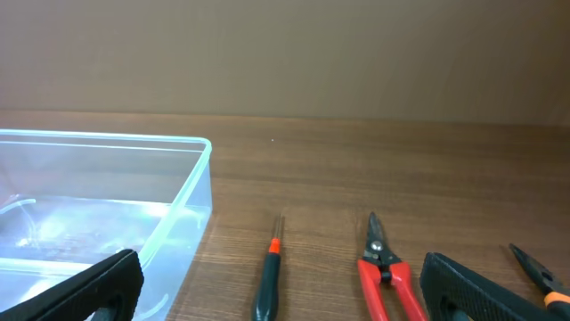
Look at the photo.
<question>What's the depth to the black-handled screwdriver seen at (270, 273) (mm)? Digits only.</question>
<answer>277</answer>
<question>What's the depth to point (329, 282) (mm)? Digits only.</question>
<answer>288</answer>
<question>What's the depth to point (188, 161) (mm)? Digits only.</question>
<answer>353</answer>
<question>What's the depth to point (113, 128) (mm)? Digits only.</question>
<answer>585</answer>
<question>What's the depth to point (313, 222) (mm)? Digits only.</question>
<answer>360</answer>
